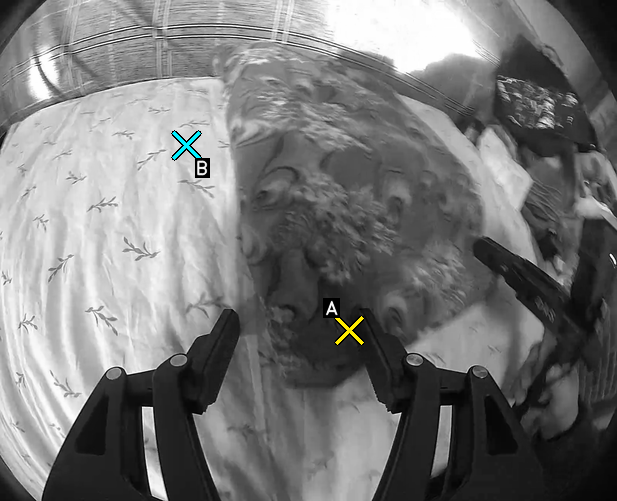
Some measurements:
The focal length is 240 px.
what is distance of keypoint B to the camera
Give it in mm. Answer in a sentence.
It's about 160 mm away.
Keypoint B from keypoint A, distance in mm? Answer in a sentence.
I get 176 mm.
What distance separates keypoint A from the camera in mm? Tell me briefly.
Looks like 116 mm.
